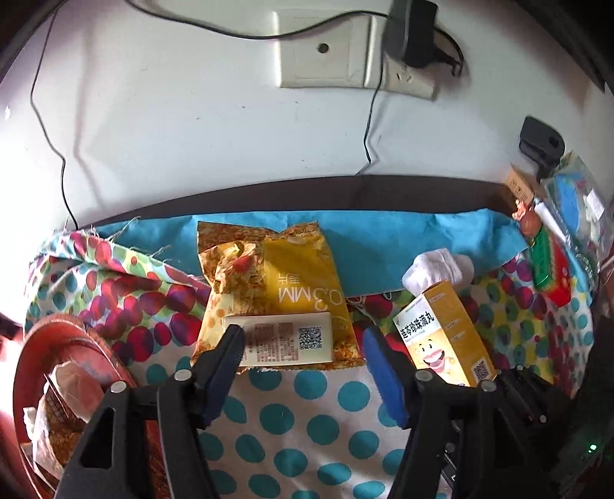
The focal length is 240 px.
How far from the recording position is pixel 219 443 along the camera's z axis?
13.0 centimetres

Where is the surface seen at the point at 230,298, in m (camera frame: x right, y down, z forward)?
(-0.048, 0.022, 0.150)

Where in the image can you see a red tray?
[77, 346]

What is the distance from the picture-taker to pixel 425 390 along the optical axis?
0.064 meters

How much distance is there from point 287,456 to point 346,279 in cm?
15.1

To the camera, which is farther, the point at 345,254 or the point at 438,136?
the point at 438,136

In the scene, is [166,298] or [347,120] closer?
[166,298]

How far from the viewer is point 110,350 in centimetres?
12.6

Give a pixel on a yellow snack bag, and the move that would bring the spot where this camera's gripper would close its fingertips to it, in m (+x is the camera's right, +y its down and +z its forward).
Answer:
(292, 276), offset (-0.007, -0.026, 0.033)

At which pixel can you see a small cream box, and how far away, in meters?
(284, 344), 0.123 meters

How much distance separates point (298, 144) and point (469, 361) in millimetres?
258

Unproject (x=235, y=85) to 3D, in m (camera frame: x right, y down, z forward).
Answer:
(-0.063, -0.168, 0.167)

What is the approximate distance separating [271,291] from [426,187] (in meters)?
0.252

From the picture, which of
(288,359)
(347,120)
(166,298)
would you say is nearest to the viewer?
(288,359)

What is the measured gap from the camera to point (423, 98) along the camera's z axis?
0.624ft

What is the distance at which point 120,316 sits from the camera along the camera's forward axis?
7.02 inches

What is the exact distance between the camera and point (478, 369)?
0.108 m

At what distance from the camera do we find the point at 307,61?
0.152 metres

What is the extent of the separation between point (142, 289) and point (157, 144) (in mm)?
157

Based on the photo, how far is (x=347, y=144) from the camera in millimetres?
246
